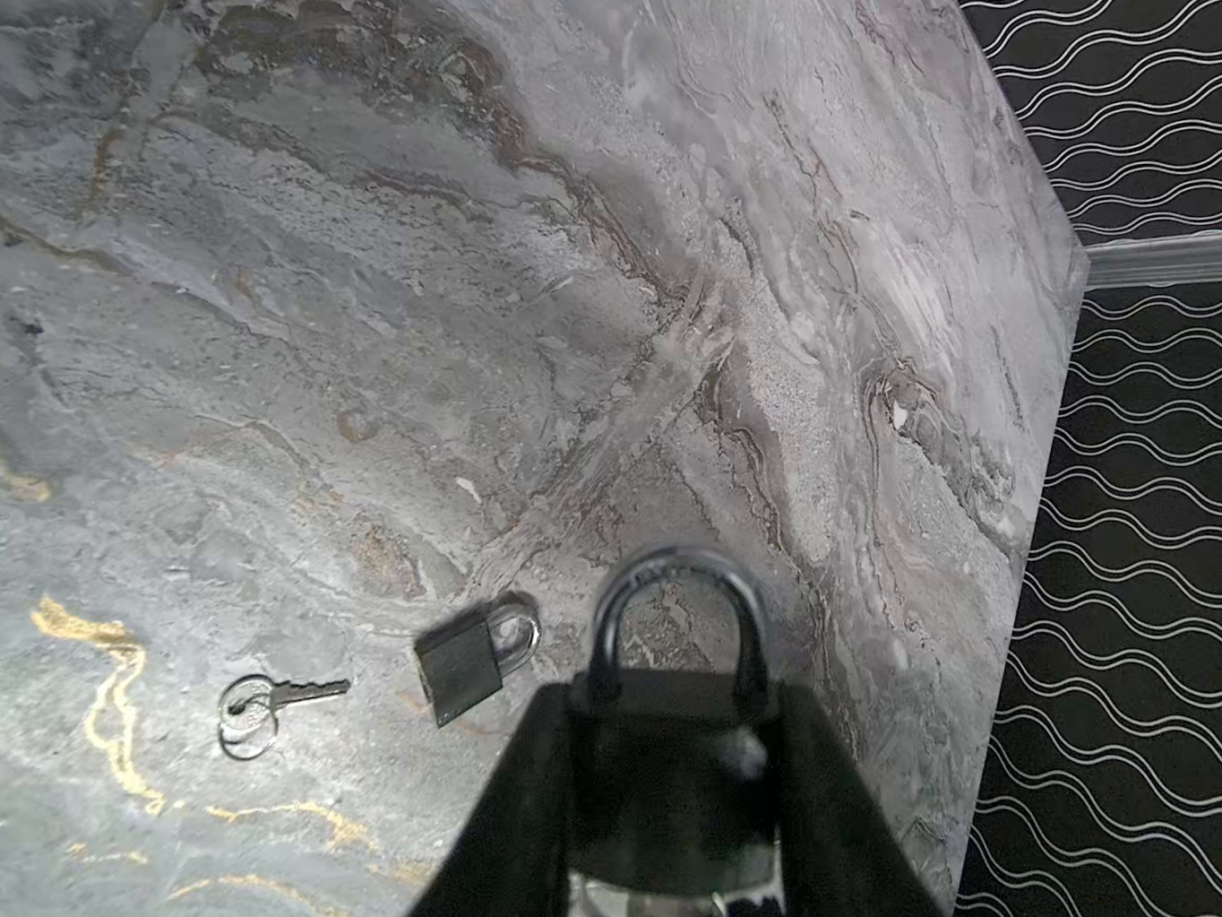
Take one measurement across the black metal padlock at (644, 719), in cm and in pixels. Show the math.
Actual size ~ 2.8 cm
Opposite edges: (569, 719), (777, 721)
Apparent size = sqrt((777 - 569)**2 + (721 - 719)**2) = 208 px
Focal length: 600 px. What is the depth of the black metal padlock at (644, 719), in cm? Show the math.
Distance from the camera = focal length * actual size / apparent size = 600 * 2.8 / 208 = 8.1 cm
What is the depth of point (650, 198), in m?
0.307
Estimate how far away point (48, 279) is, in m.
0.175
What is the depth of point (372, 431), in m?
0.231
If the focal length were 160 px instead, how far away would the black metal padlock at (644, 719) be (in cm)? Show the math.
Distance from the camera = focal length * actual size / apparent size = 160 * 2.8 / 208 = 2.2 cm
